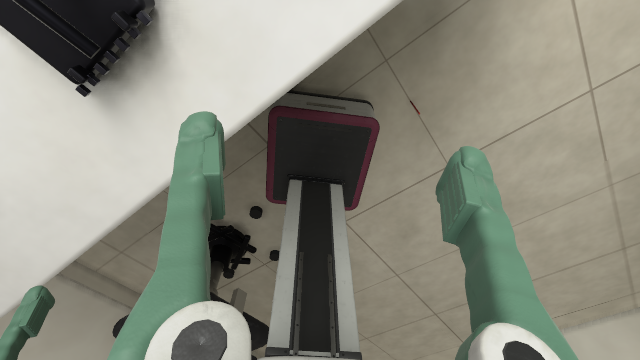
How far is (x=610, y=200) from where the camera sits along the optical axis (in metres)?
1.502

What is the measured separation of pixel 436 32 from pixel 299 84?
20.92 inches

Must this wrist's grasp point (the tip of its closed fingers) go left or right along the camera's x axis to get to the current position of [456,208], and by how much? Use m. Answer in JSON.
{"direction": "right", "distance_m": 0.044}

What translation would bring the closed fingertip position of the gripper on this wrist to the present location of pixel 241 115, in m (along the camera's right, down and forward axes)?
(-0.119, -0.080, 0.273)

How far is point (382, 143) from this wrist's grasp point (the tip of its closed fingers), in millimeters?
1203

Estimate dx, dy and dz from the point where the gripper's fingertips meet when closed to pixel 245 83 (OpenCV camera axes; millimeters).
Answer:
(-107, -116, 247)

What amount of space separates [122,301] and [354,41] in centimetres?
206.9

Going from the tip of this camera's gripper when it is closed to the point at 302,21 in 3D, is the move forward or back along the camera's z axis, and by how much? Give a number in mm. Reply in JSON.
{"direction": "forward", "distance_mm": 204}

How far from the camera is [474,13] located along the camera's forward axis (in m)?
0.999

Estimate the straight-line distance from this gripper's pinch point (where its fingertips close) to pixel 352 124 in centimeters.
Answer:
87.0

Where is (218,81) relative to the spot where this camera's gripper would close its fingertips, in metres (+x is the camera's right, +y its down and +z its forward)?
(-0.142, -0.118, 0.245)

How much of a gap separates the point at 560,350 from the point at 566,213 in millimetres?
1966

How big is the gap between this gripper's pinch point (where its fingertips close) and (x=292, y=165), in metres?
0.948

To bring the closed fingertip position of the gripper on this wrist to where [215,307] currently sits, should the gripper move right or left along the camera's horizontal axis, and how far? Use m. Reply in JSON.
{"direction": "left", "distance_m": 0.029}

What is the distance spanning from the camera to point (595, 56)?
3.556 feet

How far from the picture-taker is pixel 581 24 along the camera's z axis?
1021 millimetres

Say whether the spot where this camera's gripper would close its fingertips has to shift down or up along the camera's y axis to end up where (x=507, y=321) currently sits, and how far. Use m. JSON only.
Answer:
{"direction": "down", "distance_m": 0.045}

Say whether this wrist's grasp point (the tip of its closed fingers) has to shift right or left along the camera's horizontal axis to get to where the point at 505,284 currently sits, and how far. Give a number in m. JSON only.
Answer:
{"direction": "right", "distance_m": 0.042}

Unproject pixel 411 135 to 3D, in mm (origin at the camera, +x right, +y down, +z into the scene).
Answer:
(404, -197, 1274)

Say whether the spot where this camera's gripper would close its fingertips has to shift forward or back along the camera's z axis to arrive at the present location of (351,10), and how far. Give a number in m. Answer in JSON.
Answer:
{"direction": "forward", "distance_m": 0.198}
